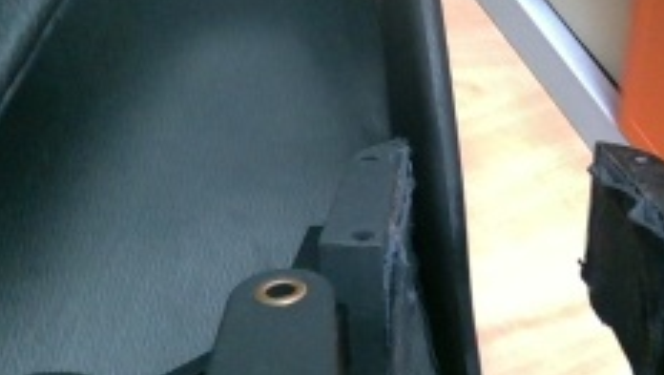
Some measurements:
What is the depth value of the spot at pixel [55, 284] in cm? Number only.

11.4

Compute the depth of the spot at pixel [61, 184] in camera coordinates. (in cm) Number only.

12.4

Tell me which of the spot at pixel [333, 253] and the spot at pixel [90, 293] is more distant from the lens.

spot at pixel [90, 293]

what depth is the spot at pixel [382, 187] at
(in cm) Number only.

9.2

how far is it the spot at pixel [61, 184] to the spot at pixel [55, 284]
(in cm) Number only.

2.0

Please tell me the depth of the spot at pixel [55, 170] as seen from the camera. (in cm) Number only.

12.6

